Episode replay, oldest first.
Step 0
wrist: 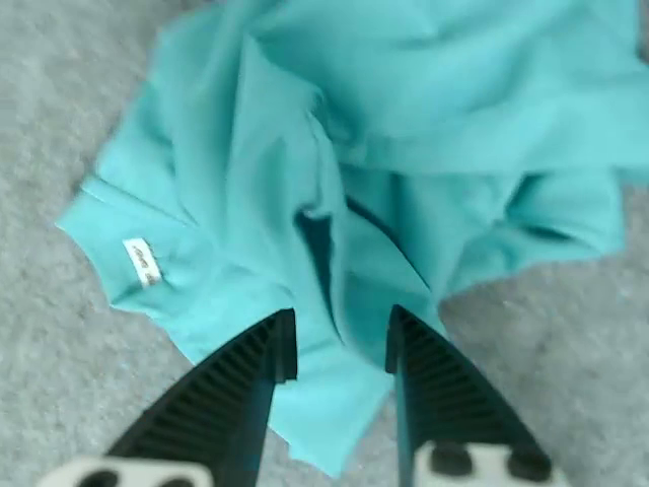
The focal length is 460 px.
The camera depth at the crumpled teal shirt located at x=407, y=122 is 17.4 cm.
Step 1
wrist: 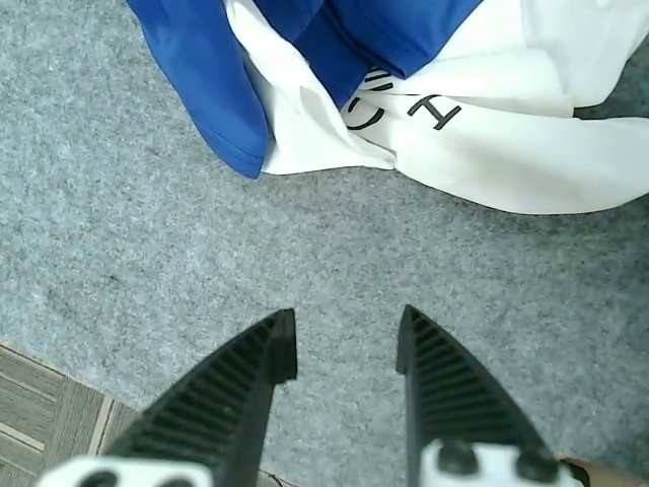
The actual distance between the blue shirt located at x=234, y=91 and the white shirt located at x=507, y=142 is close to 11.5 cm.
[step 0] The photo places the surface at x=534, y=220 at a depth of 17.3 cm.
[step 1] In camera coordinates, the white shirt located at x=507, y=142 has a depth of 19.3 cm.
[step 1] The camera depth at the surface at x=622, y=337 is 23.4 cm.
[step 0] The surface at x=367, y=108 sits 17.7 cm from the camera.
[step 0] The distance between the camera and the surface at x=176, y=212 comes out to 21.1 cm.
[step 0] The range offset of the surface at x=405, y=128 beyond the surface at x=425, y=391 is 7.8 cm.
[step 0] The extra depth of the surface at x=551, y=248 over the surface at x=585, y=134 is 2.4 cm.
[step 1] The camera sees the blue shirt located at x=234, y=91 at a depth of 18.3 cm.
